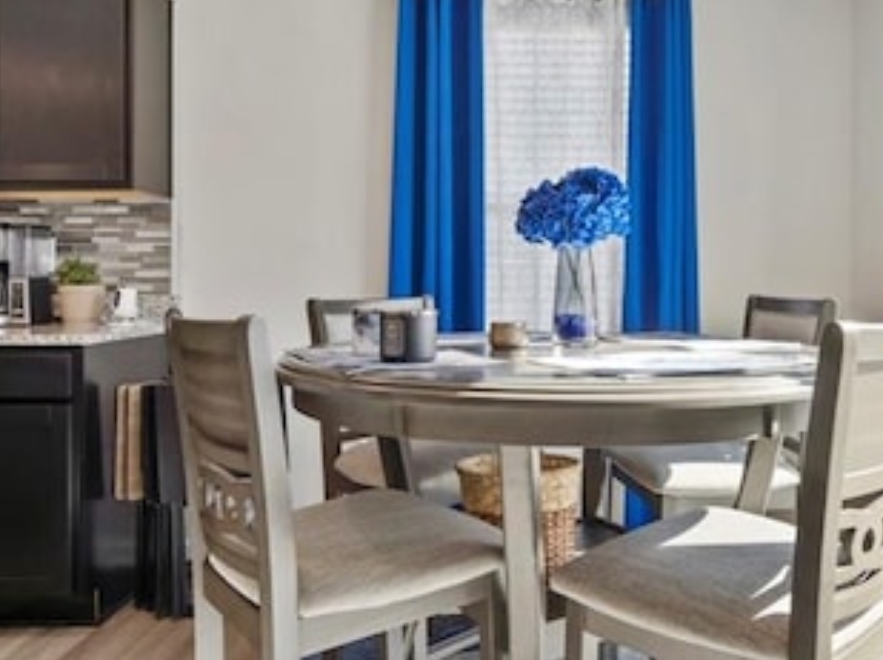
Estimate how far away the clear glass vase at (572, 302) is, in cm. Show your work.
Opposite edges: (576, 246), (576, 346)
Physical size: about 21.9 cm
Apparent size = 346 - 246 = 100 px
Focal length: about 950 px
Depth = focal length * physical size / apparent size = 950 * 21.9 / 100 = 208.1 cm
